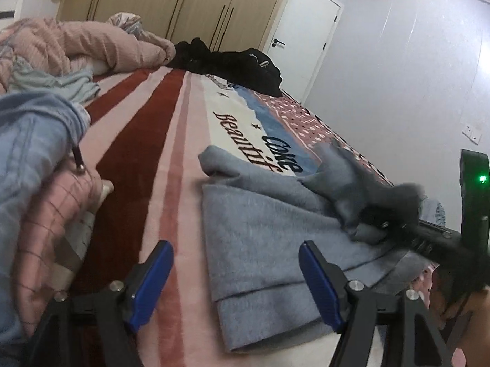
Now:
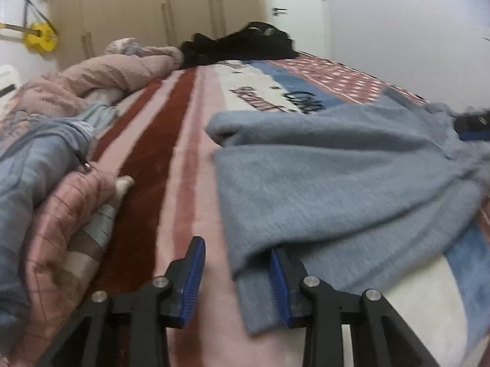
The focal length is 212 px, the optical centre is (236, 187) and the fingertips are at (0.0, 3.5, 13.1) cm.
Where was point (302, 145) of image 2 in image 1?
[281, 200]
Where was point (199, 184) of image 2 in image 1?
[181, 216]
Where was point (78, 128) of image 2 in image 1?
[78, 115]
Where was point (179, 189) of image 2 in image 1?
[161, 216]
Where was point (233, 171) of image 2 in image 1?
[224, 209]
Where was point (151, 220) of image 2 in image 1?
[133, 242]
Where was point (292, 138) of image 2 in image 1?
[275, 194]
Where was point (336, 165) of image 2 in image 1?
[305, 224]
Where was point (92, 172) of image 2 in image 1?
[85, 176]
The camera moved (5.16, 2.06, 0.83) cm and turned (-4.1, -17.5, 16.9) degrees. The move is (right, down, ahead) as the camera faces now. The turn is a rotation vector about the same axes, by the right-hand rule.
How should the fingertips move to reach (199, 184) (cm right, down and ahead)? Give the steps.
Match in image 1: (181, 216)
Lens distortion: small
With the camera's turn undone = (181, 216) rotated by (4.1, 17.5, -16.9) degrees = (254, 205)
Disparity in x = 254 - 199 = 55 px
Pixels from centre = 254 - 236 = 18 px
Depth = (focal length * move right - pixels from centre * move ahead) / disparity = (212 * 5.16 - 18 * 0.83) / 55 = (1093.92 - 14.94) / 55 = 1078.98 / 55 = 19.6 cm
Right of the camera = (x - centre x) * depth / focal length = (199 - 236) * 19.6 / 212 = -3.4 cm
Down from the camera = (y - centre y) * depth / focal length = (184 - 187) * 19.6 / 212 = -0.3 cm
Offset = (right, down, depth) - fingertips = (-3.4, -0.3, 19.6) - (0.0, 3.5, 13.1) = (-3.4, -3.8, 6.5) cm
Between the fingers? no
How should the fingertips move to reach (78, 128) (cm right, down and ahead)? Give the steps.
Match in image 1: (78, 115)
Lens distortion: too large to triangulate
Estimated depth ~ 15.3 cm
Right of the camera ~ -14.9 cm
Down from the camera ~ -5.6 cm
Offset = (right, down, depth) - fingertips = (-14.9, -5.6, 15.3) - (0.0, 3.5, 13.1) = (-14.9, -9.1, 2.2) cm
Between the fingers? no
